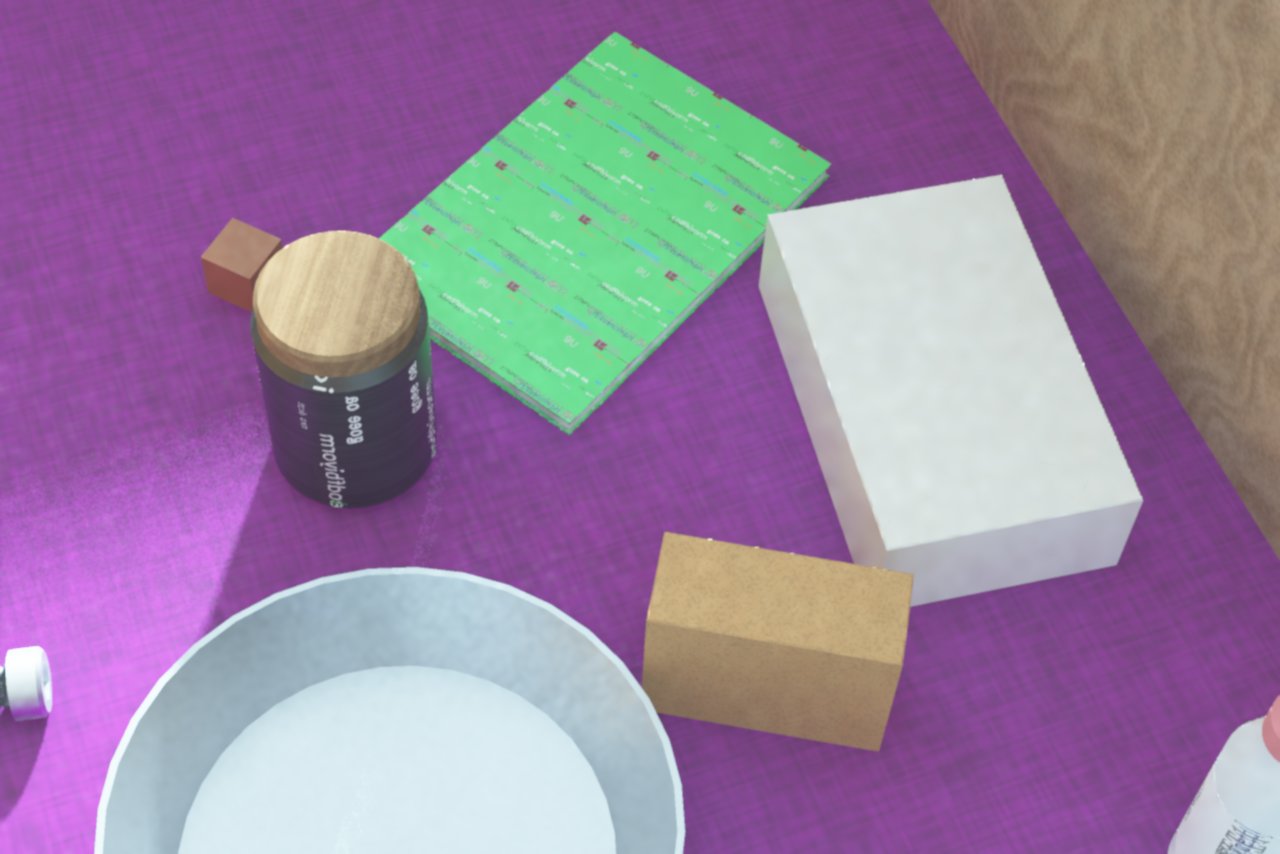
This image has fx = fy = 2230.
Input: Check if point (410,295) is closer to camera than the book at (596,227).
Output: yes
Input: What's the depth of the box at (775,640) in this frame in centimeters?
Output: Roughly 92.2 centimeters from the viewpoint.
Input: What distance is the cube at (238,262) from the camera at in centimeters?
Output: Around 109.1 centimeters.
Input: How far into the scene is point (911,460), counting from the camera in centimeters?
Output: It's 100.3 centimeters away.
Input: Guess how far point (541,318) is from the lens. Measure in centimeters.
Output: Close to 110.1 centimeters.
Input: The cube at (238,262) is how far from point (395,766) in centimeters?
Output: Somewhere around 27.4 centimeters.
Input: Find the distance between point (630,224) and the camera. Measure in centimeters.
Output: I'd say 113.6 centimeters.
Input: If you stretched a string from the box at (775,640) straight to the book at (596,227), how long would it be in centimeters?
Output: Best guess: 29.6 centimeters.
